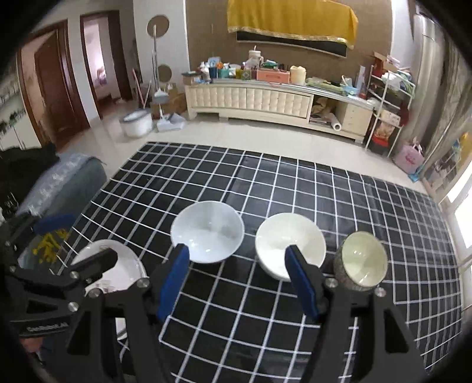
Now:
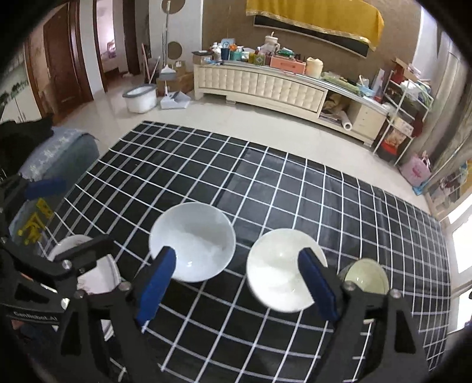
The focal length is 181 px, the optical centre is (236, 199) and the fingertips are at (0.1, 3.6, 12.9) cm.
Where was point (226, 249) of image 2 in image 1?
[236, 238]
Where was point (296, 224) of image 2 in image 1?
[295, 212]
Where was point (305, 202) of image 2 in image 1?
[300, 195]
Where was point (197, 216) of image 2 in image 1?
[209, 213]
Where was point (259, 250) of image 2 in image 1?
[264, 233]
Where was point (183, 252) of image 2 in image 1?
[198, 245]
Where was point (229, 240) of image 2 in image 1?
[238, 230]
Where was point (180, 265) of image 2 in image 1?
[198, 256]
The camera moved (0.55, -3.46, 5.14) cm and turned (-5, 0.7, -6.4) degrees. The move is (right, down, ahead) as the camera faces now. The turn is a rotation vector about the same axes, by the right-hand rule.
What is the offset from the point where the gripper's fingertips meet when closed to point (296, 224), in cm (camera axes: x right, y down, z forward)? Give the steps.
Same point in image 1: (295, 212)
Lens distortion: small
Without the rotation = (295, 212) rotated by (5, -0.7, 6.4) degrees = (291, 203)
Disparity in y = 203 − 224 = -21 px
Pixels from centre = 203 − 199 = 4 px
Depth = (focal length × move down − pixels from centre × move ahead) / disparity = (181 × (-3.46) − 4 × 5.14) / (-21) = (-626.26 − 20.56) / (-21) = -646.82 / (-21) = 30.8 cm
Right of the camera ≈ 10.6 cm
Down from the camera ≈ 4.5 cm
From the fingertips = (right, down, depth) − fingertips = (10.6, 4.5, 30.8) − (0.1, 3.6, 12.9) = (10.5, 0.9, 17.9) cm
Between the fingers? no
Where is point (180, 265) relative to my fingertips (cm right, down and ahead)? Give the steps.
Same point in image 1: (198, 256)
Lens distortion: too large to triangulate
Depth by eye ≈ 23.9 cm
Right of the camera ≈ -8.1 cm
Down from the camera ≈ 9.4 cm
From the fingertips = (right, down, depth) − fingertips = (-8.1, 9.4, 23.9) − (0.1, 3.6, 12.9) = (-8.2, 5.8, 11.0) cm
Between the fingers? no
